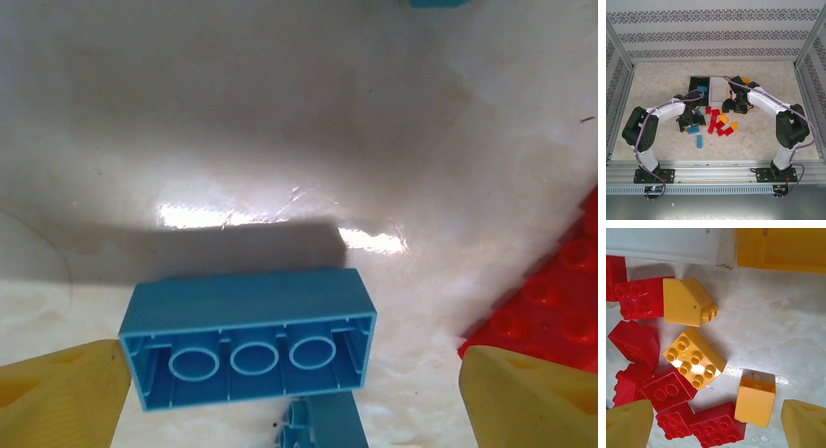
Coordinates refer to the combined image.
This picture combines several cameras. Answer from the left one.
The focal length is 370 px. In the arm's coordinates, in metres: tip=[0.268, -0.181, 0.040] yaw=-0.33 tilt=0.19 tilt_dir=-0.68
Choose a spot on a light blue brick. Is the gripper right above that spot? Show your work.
Light blue brick: at (247, 336)
Going straight down, the gripper lands at: (292, 343)
Error right in the image ≈ -0.012 m
Error up in the image ≈ 0.003 m
Image right, in the arm's axes = (cos(yaw), sin(yaw)) = (cos(-0.33), sin(-0.33)) = (0.946, -0.324)
Image up, in the arm's axes = (-sin(yaw), cos(yaw)) = (0.324, 0.946)
Move = error right * image right + error up * image up = -0.012 * (0.946, -0.324) + 0.003 * (0.324, 0.946) = (-0.010, 0.007) m
New position = tip + move = (0.268, -0.181) + (-0.010, 0.007) = (0.258, -0.174) m
Length of the move = sqrt((-0.010)^2 + 0.007^2) = 0.012 m
Lined up (within 0.02 m)? 0.012 < 0.02, so yes
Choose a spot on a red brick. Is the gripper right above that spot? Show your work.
Red brick: at (551, 308)
Going straight down, the gripper lands at: (292, 343)
Error right in the image ≈ 0.087 m
Error up in the image ≈ -0.006 m (measured in the arm's xy plane; from this camera angle, the point appears above the landing spot)
Image right, in the arm's axes = (cos(yaw), sin(yaw)) = (cos(-0.33), sin(-0.33)) = (0.946, -0.324)
Image up, in the arm's axes = (-sin(yaw), cos(yaw)) = (0.324, 0.946)
Move = error right * image right + error up * image up = 0.087 * (0.946, -0.324) + (-0.006) * (0.324, 0.946) = (0.080, -0.034) m
New position = tip + move = (0.268, -0.181) + (0.080, -0.034) = (0.348, -0.215) m
Length of the move = sqrt(0.080^2 + (-0.034)^2) = 0.087 m
Lined up (within 0.02 m)? 0.087 >= 0.02, so no
